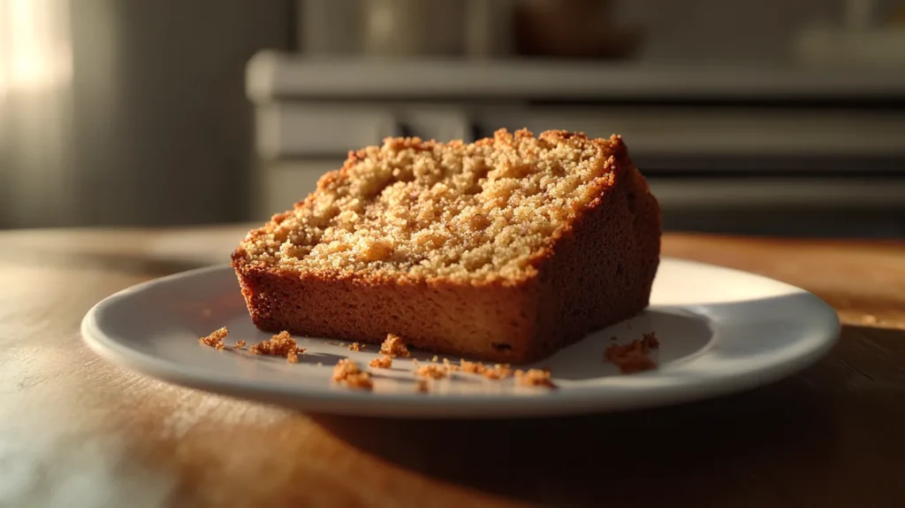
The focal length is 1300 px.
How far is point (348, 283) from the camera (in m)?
0.358
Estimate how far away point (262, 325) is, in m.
0.375
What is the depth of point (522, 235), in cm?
35.2
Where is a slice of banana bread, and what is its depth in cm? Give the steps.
Position in the image: (460, 246)
Edges: (236, 268), (660, 225)
Apparent size = √((660 - 236)² + (268 - 225)²) = 426 px
Real size ≈ 12.1 cm
Distance from the camera = focal length · real size / apparent size = 1300 · 12.1 / 426 = 36.9 cm
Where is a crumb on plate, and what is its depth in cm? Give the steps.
Position in the image: (634, 354)
Edges: (605, 358), (658, 346)
Apparent size = √((658 - 605)² + (358 - 346)²) = 54 px
Real size ≈ 1.4 cm
Distance from the camera = focal length · real size / apparent size = 1300 · 1.4 / 54 = 33.7 cm
